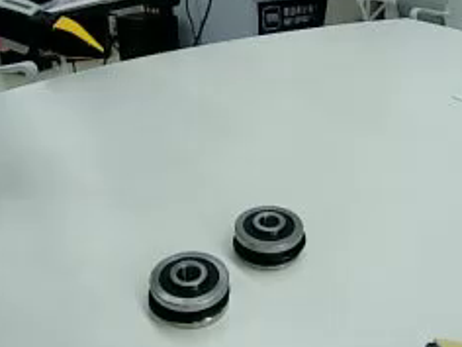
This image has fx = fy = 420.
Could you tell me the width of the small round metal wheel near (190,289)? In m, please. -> About 0.040 m across.
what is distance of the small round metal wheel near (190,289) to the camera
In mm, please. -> Estimated at 199 mm.
